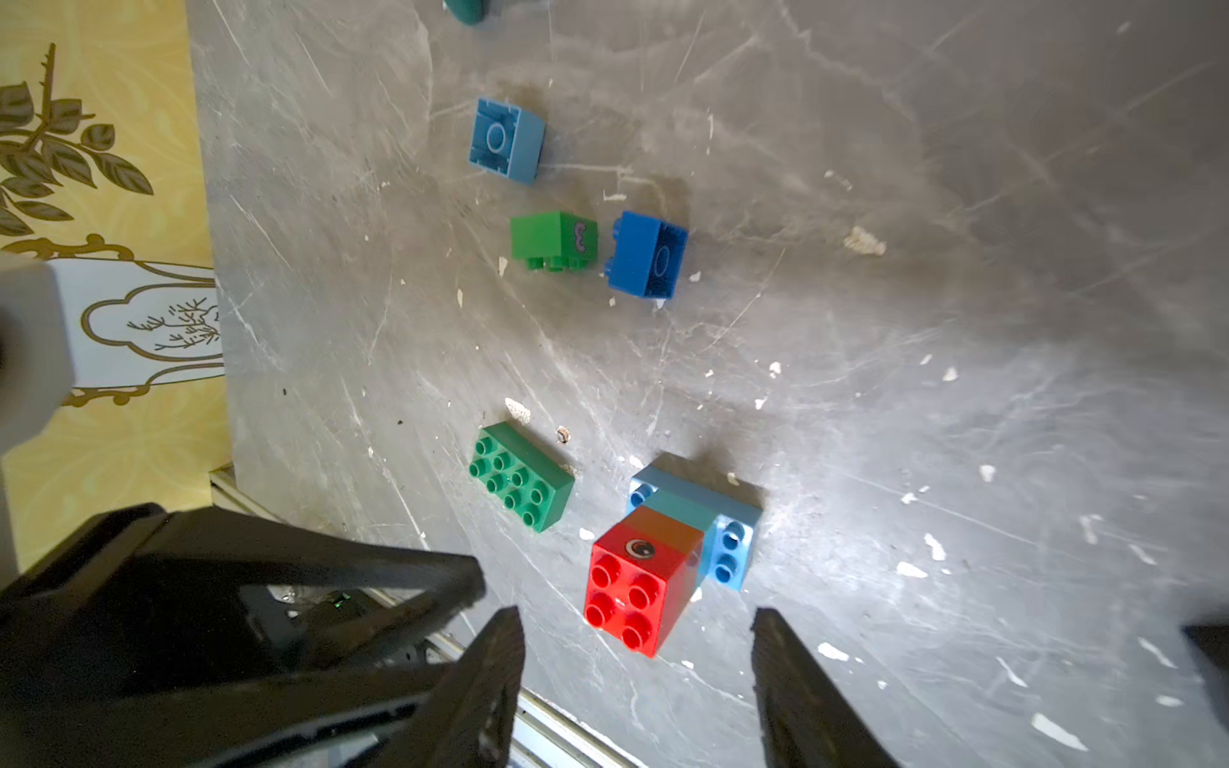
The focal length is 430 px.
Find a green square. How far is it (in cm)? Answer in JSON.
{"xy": [514, 470], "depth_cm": 25.9}
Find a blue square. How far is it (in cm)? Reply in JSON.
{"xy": [506, 142], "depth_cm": 22.4}
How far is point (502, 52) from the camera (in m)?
0.244
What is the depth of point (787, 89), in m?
0.180
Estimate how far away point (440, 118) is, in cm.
27.4
